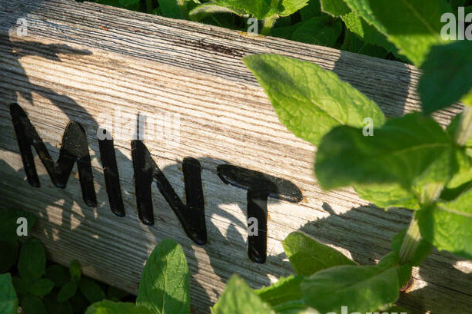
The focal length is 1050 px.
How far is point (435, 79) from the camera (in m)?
0.33
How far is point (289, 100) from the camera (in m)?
0.38
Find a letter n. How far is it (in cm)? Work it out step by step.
Location: (174, 202)
Opposite edges: (131, 143), (207, 239)
Size in the image = √((207 - 131)² + (239 - 143)²) = 122 px
Physical size ≈ 5.5 cm
Distance = focal length · physical size / size in the image = 1050 · 5.5 / 122 = 47.3 cm
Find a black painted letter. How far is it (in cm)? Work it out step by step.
Location: (64, 158)
Opposite edges: (9, 110), (96, 193)
Size in the image = √((96 - 9)² + (193 - 110)²) = 120 px
Physical size ≈ 5.7 cm
Distance = focal length · physical size / size in the image = 1050 · 5.7 / 120 = 49.9 cm
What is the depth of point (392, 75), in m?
0.41
